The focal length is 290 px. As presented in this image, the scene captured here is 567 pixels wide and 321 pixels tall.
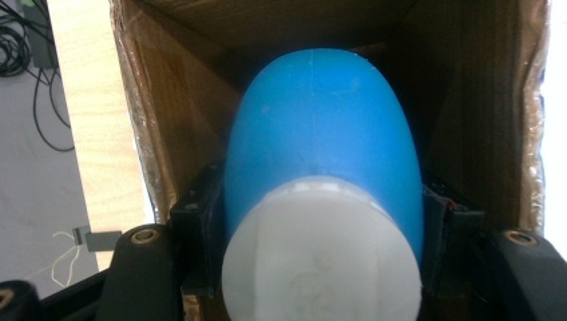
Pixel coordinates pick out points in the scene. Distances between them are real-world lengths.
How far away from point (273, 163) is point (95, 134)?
296 mm

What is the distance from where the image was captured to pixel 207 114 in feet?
0.39

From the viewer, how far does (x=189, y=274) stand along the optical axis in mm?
72

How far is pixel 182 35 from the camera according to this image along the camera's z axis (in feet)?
0.34

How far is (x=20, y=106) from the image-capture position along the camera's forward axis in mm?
1126

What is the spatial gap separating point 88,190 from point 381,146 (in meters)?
0.33

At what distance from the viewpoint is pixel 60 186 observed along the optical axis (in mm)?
1145

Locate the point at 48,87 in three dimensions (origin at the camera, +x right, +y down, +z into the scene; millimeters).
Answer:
(-889, -278, 1089)

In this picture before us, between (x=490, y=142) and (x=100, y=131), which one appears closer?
(x=490, y=142)

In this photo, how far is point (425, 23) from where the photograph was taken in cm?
12.0

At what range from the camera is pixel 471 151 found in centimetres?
8.8

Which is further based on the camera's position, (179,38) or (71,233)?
(71,233)

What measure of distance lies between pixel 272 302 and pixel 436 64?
106 mm

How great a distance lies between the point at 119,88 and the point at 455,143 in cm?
29.4

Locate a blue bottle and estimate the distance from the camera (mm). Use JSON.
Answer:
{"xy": [321, 134], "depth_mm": 72}

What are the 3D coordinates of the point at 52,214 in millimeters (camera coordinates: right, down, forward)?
(-939, 218, 1170)

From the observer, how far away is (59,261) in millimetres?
1195

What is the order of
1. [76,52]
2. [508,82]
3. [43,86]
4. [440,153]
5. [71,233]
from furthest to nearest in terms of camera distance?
[71,233] → [43,86] → [76,52] → [440,153] → [508,82]
